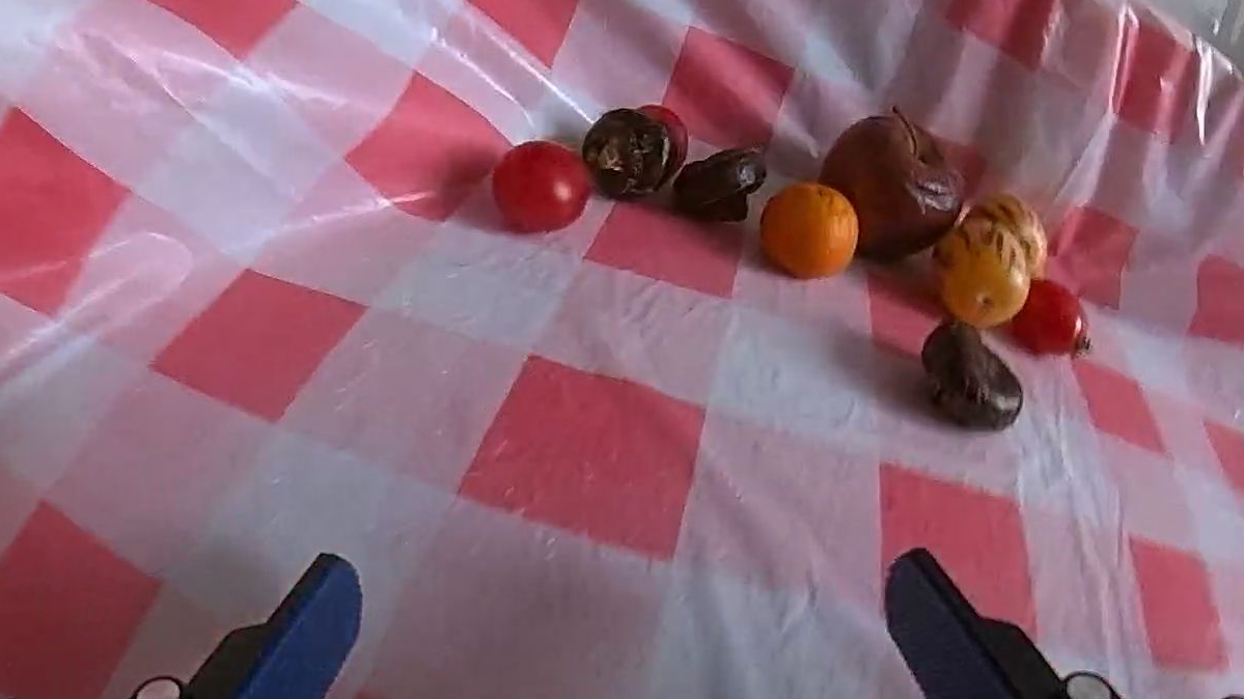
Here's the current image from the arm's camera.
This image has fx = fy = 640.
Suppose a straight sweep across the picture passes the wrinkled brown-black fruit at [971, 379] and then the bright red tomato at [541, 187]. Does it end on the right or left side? left
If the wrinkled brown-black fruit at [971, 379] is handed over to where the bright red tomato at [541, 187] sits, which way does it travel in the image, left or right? left
